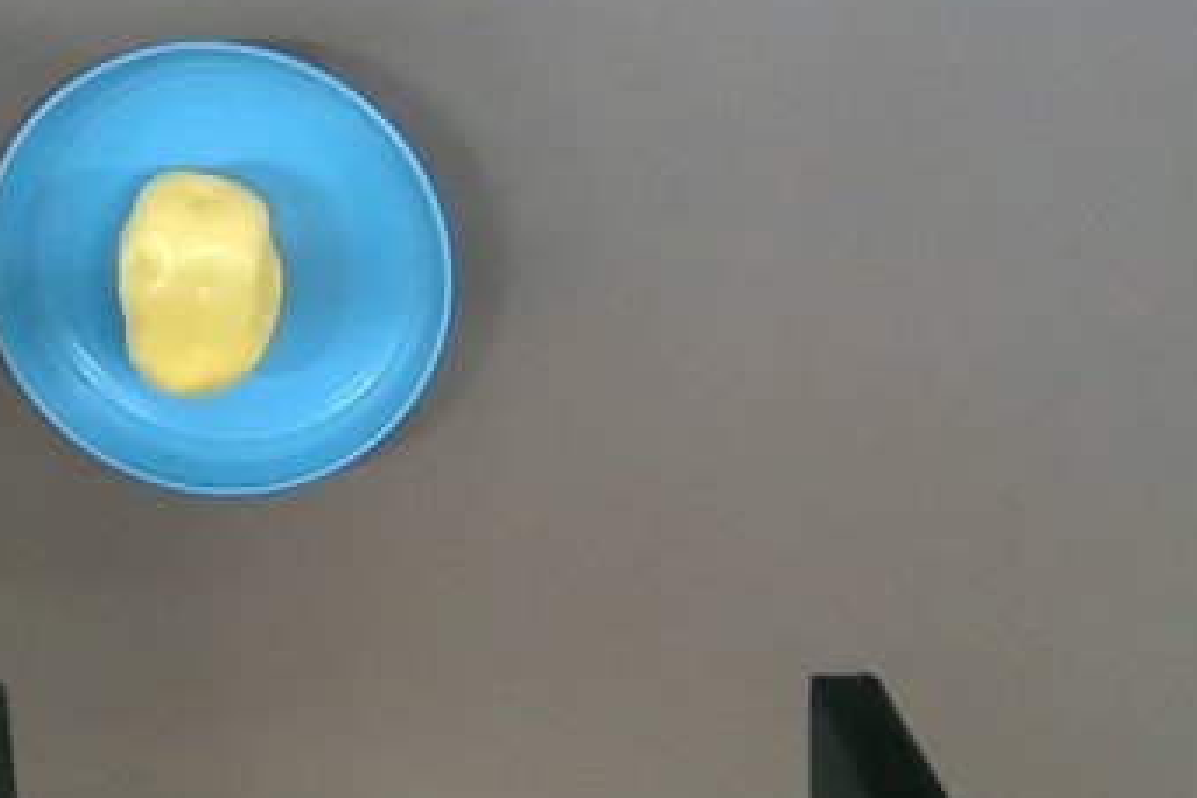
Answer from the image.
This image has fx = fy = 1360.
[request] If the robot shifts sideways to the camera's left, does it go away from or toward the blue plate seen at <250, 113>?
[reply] toward
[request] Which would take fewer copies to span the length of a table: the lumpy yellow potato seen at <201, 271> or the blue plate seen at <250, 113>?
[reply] the blue plate
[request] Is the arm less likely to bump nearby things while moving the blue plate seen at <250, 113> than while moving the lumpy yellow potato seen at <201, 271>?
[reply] no
